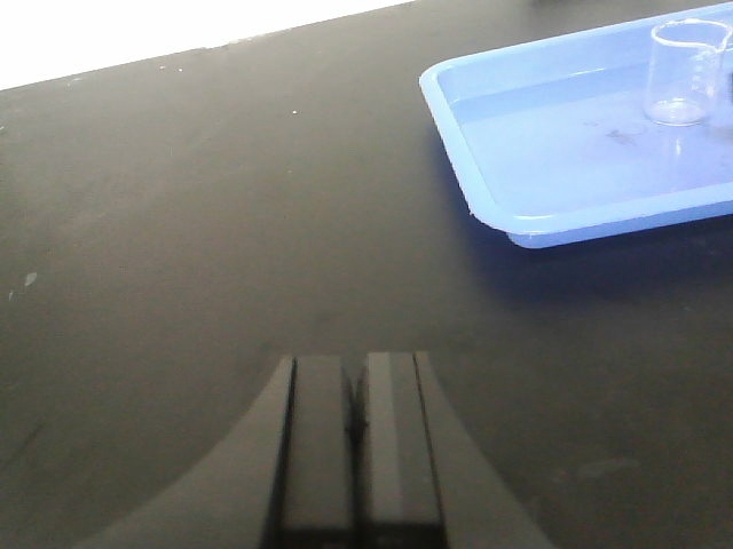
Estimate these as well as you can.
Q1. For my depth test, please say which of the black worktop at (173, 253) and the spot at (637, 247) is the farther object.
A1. black worktop at (173, 253)

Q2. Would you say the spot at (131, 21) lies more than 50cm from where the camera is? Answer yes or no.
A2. yes

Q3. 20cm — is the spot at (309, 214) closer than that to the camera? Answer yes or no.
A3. no

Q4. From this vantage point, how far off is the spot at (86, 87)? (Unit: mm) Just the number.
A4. 727

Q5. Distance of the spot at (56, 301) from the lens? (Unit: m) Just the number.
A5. 0.370

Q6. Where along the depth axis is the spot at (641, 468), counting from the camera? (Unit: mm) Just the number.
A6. 215

